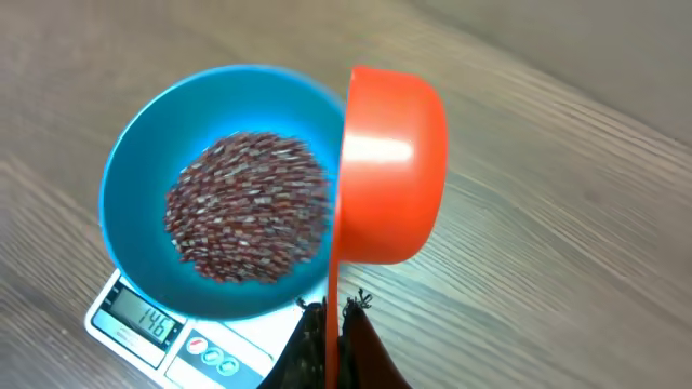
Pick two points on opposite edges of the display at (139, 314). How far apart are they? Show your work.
True span ~ 5.1 cm
Edge pixels: (115, 299), (168, 333)
Span in the image = sqrt((168 - 115)**2 + (333 - 299)**2) = 63 px
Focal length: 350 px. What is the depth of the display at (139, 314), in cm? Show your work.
Depth = focal length * true span / span in the image = 350 * 5.1 / 63 = 28.3 cm
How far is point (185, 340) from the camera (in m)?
0.267
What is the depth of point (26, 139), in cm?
33.4
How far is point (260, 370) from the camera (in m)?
0.261
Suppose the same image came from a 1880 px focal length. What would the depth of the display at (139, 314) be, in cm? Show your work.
Depth = focal length * true span / span in the image = 1880 * 5.1 / 63 = 152.2 cm
